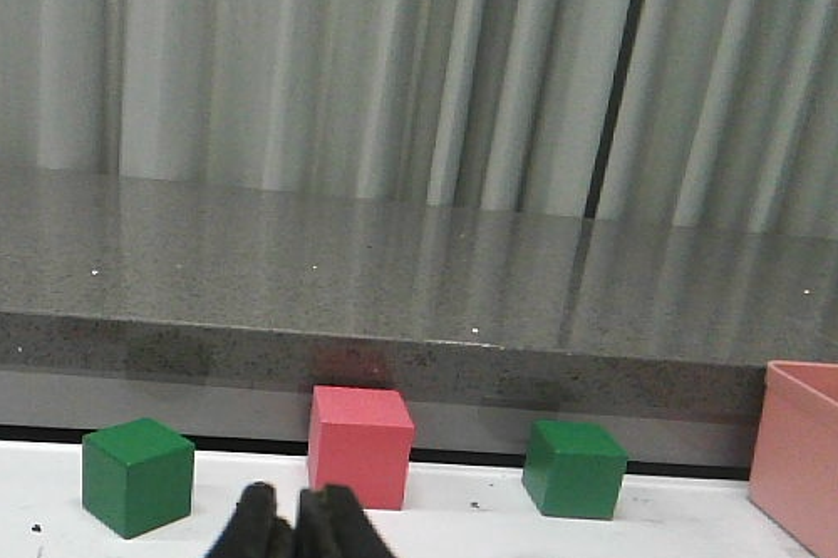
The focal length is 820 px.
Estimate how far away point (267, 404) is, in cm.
58.7
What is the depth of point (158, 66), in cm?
107.8
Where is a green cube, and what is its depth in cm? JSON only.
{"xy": [139, 461], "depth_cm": 46.3}
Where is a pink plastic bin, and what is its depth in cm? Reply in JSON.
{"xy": [795, 486], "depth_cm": 54.5}
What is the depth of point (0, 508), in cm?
49.3
